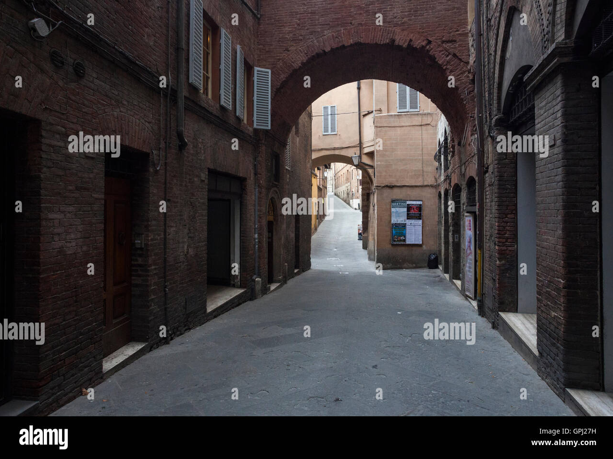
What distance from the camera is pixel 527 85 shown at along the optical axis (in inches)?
220

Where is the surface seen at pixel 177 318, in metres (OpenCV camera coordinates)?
(-2.15, 1.48, 6.91)

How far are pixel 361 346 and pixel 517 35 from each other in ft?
17.2

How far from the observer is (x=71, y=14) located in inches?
172

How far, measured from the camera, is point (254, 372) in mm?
5248

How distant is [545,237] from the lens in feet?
16.0

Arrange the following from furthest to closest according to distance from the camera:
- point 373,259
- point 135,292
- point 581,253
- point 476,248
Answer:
point 373,259
point 476,248
point 135,292
point 581,253

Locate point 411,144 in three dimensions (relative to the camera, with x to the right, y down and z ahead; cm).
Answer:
(485, -393, 1908)

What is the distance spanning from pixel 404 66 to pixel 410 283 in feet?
22.2

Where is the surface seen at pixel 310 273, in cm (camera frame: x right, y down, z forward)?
(17, 178, 1677)

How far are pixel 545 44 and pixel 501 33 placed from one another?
8.06 ft

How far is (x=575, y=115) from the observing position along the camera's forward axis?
14.0 ft

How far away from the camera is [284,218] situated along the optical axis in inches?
542

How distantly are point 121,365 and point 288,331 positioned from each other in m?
2.91

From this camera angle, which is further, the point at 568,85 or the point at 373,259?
the point at 373,259

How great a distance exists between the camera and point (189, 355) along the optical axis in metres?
5.99

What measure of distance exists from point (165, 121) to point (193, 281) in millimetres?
2805

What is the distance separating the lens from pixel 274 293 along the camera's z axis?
11885 mm

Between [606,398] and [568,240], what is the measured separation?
5.11 feet

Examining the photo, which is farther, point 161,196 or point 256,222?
point 256,222

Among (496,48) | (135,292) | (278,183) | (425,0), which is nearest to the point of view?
(135,292)

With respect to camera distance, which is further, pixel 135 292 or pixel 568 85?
pixel 135 292

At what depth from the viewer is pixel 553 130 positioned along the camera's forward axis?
4.57m
